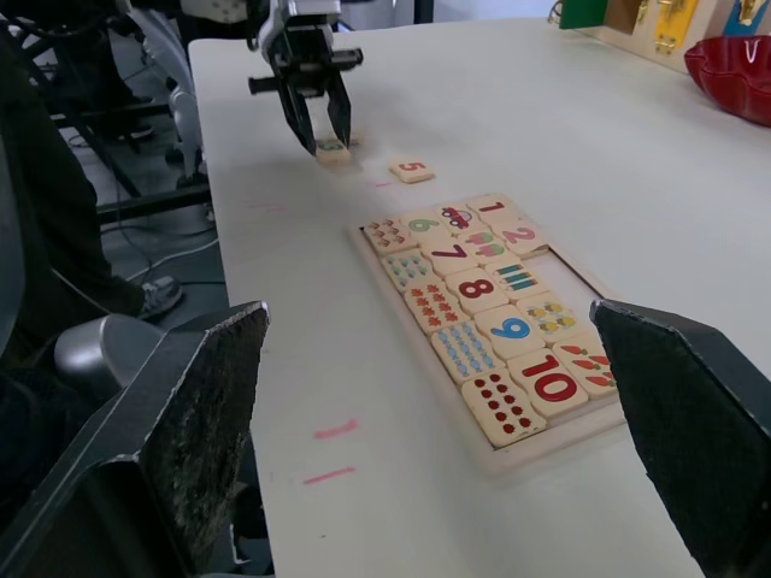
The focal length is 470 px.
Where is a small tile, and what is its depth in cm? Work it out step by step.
Position in the image: (507, 418)
Edges: (482, 375), (521, 437)
Apparent size = √((521 - 482)² + (437 - 375)²) = 73 px
Actual size ≈ 3.6 cm
Depth = focal length · actual size / apparent size = 470 · 3.6 / 73 = 23.2 cm
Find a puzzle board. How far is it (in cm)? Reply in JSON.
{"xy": [490, 304], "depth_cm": 27.4}
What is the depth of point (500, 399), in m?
0.225
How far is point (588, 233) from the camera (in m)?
0.330
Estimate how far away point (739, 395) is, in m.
0.062
